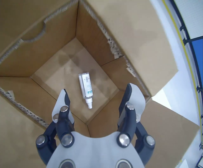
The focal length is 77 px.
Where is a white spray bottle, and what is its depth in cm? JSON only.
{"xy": [86, 89], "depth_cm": 28.0}
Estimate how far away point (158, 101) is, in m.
0.477
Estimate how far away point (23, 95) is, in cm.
16.1
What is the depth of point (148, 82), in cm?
21.2
